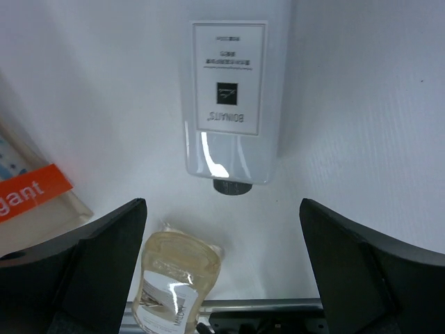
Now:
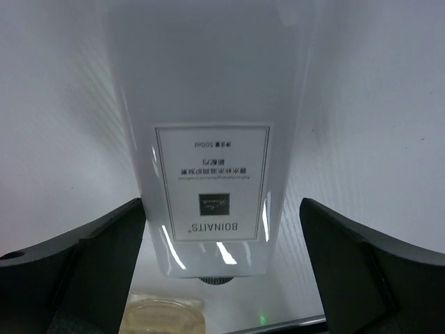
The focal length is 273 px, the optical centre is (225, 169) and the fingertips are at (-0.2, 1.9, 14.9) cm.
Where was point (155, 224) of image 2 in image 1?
[186, 112]
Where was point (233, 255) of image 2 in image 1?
[240, 153]
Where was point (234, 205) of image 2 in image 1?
[241, 96]
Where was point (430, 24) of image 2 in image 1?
out of view
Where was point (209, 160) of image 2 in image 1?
[225, 52]
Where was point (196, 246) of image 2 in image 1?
[212, 137]
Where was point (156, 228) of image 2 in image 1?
[186, 118]
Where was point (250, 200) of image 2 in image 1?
[252, 91]
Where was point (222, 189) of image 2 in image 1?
[233, 79]
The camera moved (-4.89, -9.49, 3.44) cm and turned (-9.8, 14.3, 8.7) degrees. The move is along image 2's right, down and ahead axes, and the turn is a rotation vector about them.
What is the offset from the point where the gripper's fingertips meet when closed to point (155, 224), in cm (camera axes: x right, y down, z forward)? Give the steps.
Same point in image 1: (186, 112)
Lens distortion: small
Without the rotation = (186, 112) rotated by (9.8, -14.3, -8.7) degrees = (95, 68)
Disparity in y = 68 - 224 = -156 px
Pixels from centre = 68 - 169 = -101 px
Depth = (focal length · move down - pixels from centre · move ahead) / disparity = (273 · (-9.49) - (-101) · 3.44) / (-156) = (-2590.77 - (-347.44)) / (-156) = -2243.33 / (-156) = 14.4 cm
Right of the camera = (x - centre x) · depth / focal length = (155 - 225) · 14.4 / 273 = -3.7 cm
Down from the camera = (y - centre y) · depth / focal length = (224 - 169) · 14.4 / 273 = 2.9 cm
From the fingertips = (right, down, depth) - fingertips = (-3.7, 2.9, 14.4) - (-0.2, 1.9, 14.9) = (-3.5, 1.0, -0.5) cm
Is that point where the fingertips would close? maybe
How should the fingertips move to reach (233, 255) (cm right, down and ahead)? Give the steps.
Same point in image 1: (240, 153)
Lens distortion: small
Without the rotation = (240, 153) rotated by (9.8, -14.3, -8.7) degrees = (164, 108)
Disparity in y = 108 - 255 = -147 px
Pixels from centre = 108 - 169 = -61 px
Depth = (focal length · move down - pixels from centre · move ahead) / disparity = (273 · (-9.49) - (-61) · 3.44) / (-147) = (-2590.77 - (-209.84)) / (-147) = -2380.93 / (-147) = 16.2 cm
Right of the camera = (x - centre x) · depth / focal length = (233 - 225) · 16.2 / 273 = 0.5 cm
Down from the camera = (y - centre y) · depth / focal length = (255 - 169) · 16.2 / 273 = 5.1 cm
From the fingertips = (right, down, depth) - fingertips = (0.5, 5.1, 16.2) - (-0.2, 1.9, 14.9) = (0.7, 3.2, 1.3) cm
Is that point where the fingertips would close? no
